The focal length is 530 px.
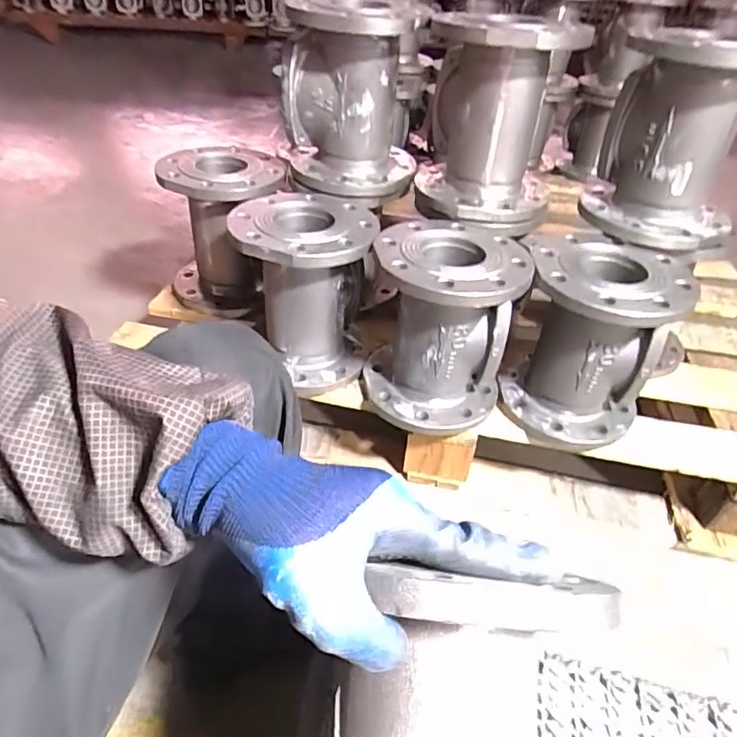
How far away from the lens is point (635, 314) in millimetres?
573

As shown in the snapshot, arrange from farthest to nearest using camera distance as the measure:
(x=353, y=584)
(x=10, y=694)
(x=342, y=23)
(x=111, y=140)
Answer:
(x=111, y=140), (x=342, y=23), (x=10, y=694), (x=353, y=584)

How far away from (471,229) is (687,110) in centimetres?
28.0

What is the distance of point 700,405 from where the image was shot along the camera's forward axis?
82.3cm

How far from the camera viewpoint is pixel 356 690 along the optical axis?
268 millimetres

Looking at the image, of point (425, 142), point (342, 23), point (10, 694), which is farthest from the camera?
point (425, 142)

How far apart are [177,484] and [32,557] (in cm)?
11.3

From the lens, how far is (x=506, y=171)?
2.414ft

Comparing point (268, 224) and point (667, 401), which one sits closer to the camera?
point (268, 224)

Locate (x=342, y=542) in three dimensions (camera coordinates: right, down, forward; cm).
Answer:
(-1.1, 7.6, 23.1)

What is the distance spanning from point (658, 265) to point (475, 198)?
0.810 ft

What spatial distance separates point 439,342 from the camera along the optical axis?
67.5 cm

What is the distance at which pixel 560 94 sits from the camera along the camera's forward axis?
4.502 feet

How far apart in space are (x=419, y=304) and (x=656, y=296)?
0.876ft

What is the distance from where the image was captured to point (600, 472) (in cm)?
85.8

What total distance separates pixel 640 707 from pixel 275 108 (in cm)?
247.6

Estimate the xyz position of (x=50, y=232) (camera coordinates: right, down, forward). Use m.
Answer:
(-0.961, -0.411, 1.609)

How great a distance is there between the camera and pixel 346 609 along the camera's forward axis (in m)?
0.224

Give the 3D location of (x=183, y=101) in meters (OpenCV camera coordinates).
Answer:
(-0.860, -1.242, 2.476)

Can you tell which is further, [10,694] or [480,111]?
[480,111]

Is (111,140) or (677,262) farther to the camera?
(111,140)

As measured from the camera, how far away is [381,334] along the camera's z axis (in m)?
0.918

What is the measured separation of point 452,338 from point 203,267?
48.2 centimetres
